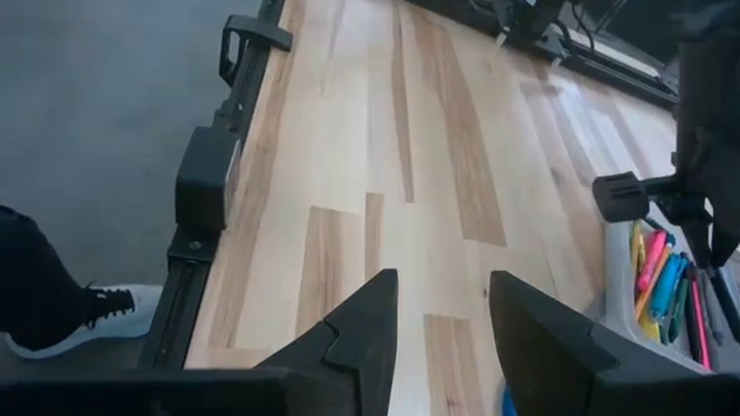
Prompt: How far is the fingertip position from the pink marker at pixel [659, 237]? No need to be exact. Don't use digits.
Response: forty-four centimetres

